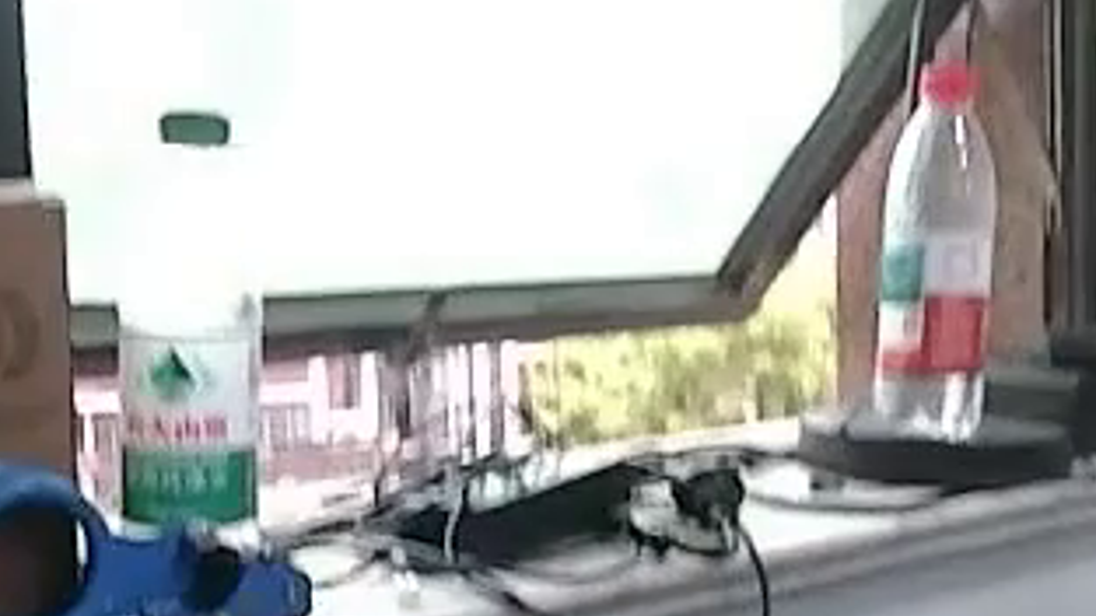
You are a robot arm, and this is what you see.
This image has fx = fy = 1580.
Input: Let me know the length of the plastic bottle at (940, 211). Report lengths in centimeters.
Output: 20 cm
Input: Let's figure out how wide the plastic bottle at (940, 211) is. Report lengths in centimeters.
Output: 6 cm
